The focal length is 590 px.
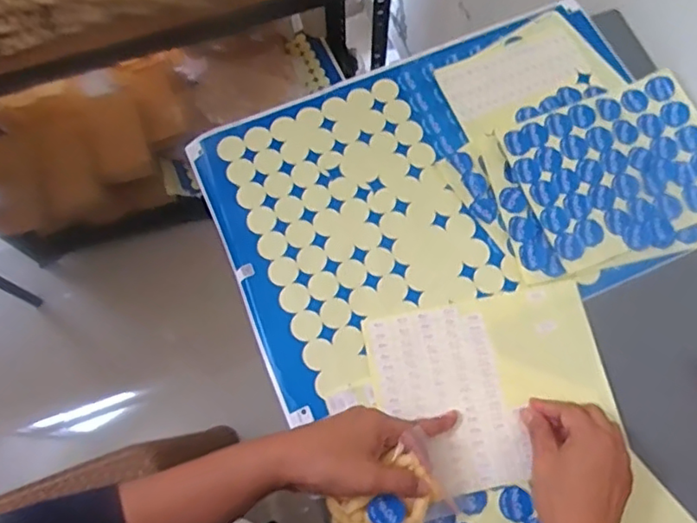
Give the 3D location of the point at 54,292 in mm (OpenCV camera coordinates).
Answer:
(-730, 77, 1494)

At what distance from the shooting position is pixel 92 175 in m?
1.273

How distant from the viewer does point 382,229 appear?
0.594 m

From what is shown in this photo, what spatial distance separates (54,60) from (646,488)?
91.9 cm

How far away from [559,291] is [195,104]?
92.8cm

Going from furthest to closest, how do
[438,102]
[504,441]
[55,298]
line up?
1. [55,298]
2. [438,102]
3. [504,441]

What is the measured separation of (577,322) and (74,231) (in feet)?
3.784

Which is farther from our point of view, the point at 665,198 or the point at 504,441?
the point at 665,198

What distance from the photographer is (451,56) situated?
2.158 feet

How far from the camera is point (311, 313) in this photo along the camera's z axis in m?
0.566

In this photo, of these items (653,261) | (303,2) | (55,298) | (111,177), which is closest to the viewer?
(653,261)

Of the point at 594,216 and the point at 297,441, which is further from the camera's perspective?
the point at 594,216

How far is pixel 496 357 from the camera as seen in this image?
544 millimetres

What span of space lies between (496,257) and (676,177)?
8.02 inches

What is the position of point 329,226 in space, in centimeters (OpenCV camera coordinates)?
(-1.9, -3.5, 59.7)

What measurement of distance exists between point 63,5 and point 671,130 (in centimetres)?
83.0

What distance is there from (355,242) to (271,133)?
152 millimetres

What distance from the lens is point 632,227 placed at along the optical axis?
0.585 m

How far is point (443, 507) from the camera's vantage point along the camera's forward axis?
50.3cm

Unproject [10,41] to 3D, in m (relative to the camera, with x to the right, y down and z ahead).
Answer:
(-0.492, -0.321, 0.869)

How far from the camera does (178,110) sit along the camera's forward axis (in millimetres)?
1256

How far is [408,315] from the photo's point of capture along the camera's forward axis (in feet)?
1.840

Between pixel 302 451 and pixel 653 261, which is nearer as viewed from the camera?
pixel 302 451
